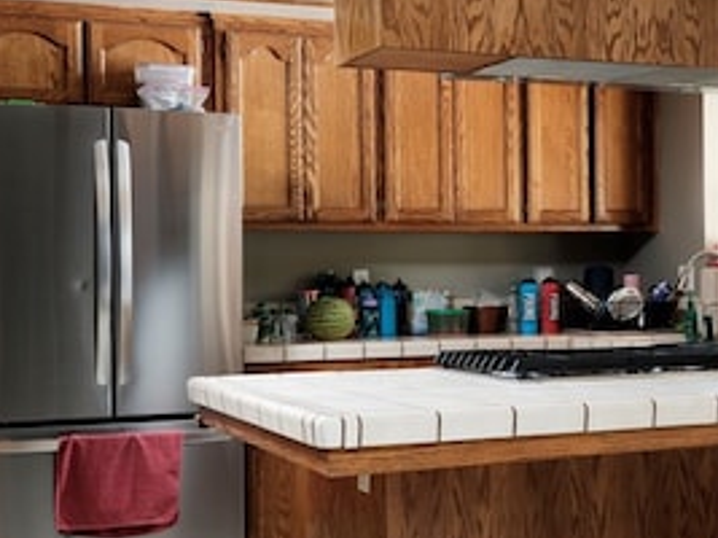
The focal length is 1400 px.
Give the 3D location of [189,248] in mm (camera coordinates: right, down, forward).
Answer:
(-579, -68, 4929)

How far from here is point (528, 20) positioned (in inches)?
127

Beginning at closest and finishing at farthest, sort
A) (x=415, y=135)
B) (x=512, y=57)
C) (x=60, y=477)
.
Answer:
1. (x=512, y=57)
2. (x=60, y=477)
3. (x=415, y=135)

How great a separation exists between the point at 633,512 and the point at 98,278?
2229mm

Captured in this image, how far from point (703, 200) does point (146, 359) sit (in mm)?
2361

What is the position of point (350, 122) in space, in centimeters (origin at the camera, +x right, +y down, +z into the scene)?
(-3, -59, 569)

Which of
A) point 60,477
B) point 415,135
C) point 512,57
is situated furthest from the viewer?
point 415,135

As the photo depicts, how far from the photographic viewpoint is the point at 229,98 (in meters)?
5.47

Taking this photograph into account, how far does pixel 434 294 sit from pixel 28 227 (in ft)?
6.35

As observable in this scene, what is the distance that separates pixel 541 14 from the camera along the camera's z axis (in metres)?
3.23

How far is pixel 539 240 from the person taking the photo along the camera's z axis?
20.7ft

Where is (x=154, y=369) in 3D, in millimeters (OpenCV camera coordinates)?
(-692, 346, 4867)

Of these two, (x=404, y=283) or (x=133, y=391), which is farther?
(x=404, y=283)

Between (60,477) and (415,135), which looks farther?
(415,135)

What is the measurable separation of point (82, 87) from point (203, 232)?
80cm

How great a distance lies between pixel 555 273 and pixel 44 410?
2.54m

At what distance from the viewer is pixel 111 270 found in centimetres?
479

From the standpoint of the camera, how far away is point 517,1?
3.21 meters

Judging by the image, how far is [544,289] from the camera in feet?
19.7

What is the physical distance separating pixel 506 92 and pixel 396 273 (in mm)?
908

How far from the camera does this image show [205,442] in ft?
16.2

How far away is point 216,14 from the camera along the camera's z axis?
5.44 meters
